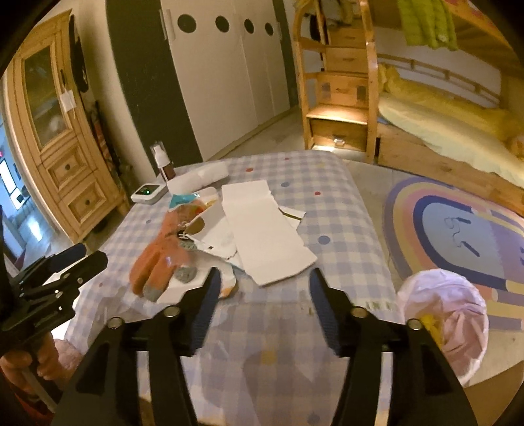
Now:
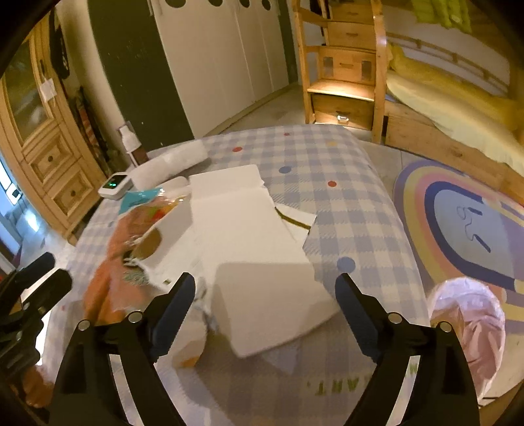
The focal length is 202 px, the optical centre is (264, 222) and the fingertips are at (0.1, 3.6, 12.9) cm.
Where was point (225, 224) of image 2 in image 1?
[246, 217]
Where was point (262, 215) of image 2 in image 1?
[270, 212]
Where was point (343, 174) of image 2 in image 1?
[326, 187]
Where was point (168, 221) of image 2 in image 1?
[208, 213]
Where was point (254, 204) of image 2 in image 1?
[265, 205]
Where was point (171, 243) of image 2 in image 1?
[211, 226]
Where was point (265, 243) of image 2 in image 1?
[272, 228]
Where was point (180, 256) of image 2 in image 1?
[219, 233]
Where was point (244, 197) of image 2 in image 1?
[257, 201]
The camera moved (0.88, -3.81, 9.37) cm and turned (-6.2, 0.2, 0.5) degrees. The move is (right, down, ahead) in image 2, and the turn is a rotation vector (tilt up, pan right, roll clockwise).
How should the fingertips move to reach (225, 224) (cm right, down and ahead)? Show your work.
Same point in image 1: (246, 217)
Lens distortion: small
Corrected for the turn = (246, 217) rotated by (6.2, -0.2, -0.5) degrees = (245, 195)
Shift in y = 195 - 224 = -29 px
Pixels from centre = 195 - 222 = -27 px
Depth = (focal length * move down - pixels from centre * move ahead) / shift = (202 * (-3.81) - (-27) * 9.37) / (-29) = (-769.62 - (-252.99)) / (-29) = -516.63 / (-29) = 17.8 cm
Right of the camera = (x - centre x) * depth / focal length = (225 - 264) * 17.8 / 202 = -3.4 cm
Down from the camera = (y - centre y) * depth / focal length = (224 - 222) * 17.8 / 202 = 0.2 cm
Offset = (right, down, depth) - fingertips = (-3.4, 0.2, 17.8) - (0.1, 3.6, 12.9) = (-3.5, -3.4, 4.9) cm
If I closed now, would that point be between the fingertips? no
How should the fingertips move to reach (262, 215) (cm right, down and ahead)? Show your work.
Same point in image 1: (270, 212)
Lens distortion: small
Corrected for the turn = (270, 212) rotated by (6.2, -0.2, -0.5) degrees = (269, 190)
Shift in y = 190 - 215 = -25 px
Pixels from centre = 190 - 222 = -32 px
Depth = (focal length * move down - pixels from centre * move ahead) / shift = (202 * (-3.81) - (-32) * 9.37) / (-25) = (-769.62 - (-299.84)) / (-25) = -469.78 / (-25) = 18.8 cm
Right of the camera = (x - centre x) * depth / focal length = (262 - 264) * 18.8 / 202 = -0.2 cm
Down from the camera = (y - centre y) * depth / focal length = (215 - 222) * 18.8 / 202 = -0.7 cm
Offset = (right, down, depth) - fingertips = (-0.2, -0.7, 18.8) - (0.1, 3.6, 12.9) = (-0.3, -4.3, 5.9) cm
If I closed now, would that point be between the fingertips? no
